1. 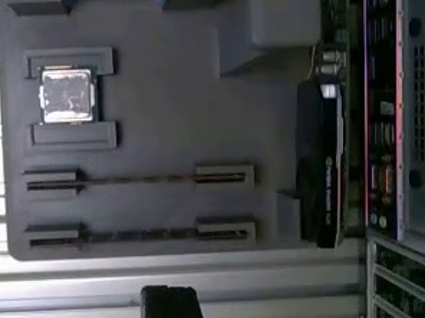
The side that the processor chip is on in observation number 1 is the left.
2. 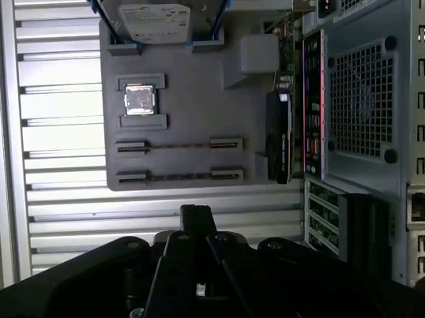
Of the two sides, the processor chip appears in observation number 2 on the left.
